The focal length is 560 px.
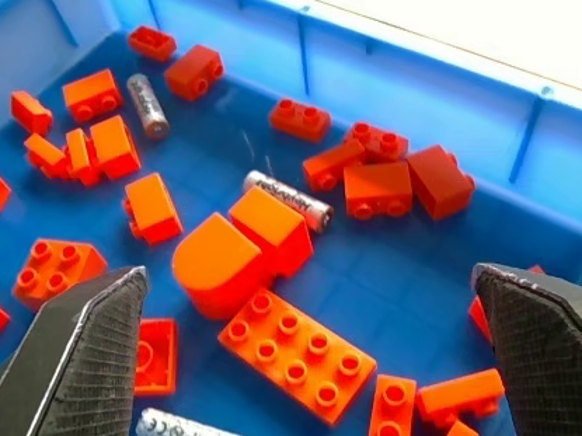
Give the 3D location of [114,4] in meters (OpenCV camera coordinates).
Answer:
(-0.114, -0.138, 0.359)

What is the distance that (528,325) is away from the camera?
8.4cm

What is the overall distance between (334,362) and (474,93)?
126mm

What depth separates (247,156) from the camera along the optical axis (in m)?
0.299

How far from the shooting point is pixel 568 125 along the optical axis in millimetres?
222

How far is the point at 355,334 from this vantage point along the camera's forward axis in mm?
231

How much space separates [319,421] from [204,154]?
15.7 cm

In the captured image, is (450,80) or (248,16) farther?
(248,16)

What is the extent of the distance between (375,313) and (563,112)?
10.8 centimetres

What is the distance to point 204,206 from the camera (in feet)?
0.931

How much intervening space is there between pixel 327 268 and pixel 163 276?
3.07 inches

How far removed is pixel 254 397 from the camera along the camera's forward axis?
8.69 inches

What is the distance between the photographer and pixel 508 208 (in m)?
0.255

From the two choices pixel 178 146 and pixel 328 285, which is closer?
pixel 328 285

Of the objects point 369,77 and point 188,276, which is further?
point 369,77

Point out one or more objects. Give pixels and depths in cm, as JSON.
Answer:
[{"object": "orange toy bricks", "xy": [299, 353], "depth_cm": 22.0}]

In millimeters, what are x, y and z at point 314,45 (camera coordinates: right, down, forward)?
(11, -84, 274)

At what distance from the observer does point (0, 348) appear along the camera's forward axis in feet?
0.823
